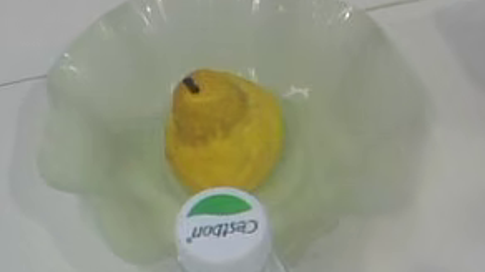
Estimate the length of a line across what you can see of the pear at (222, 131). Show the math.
Physical size ≈ 6.7 cm
Endpoints: (165, 131), (283, 131)
Size in pixels = 283 − 165 = 118 px
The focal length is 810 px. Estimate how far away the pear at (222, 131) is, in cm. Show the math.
Distance = focal length × physical size ÷ size in pixels = 810 × 6.7 ÷ 118 = 46.0 cm
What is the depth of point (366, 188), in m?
0.454
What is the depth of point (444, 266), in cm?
46.5
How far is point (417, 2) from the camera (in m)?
0.587
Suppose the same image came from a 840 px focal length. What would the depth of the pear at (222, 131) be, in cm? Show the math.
Distance = focal length × physical size ÷ size in pixels = 840 × 6.7 ÷ 118 = 47.7 cm
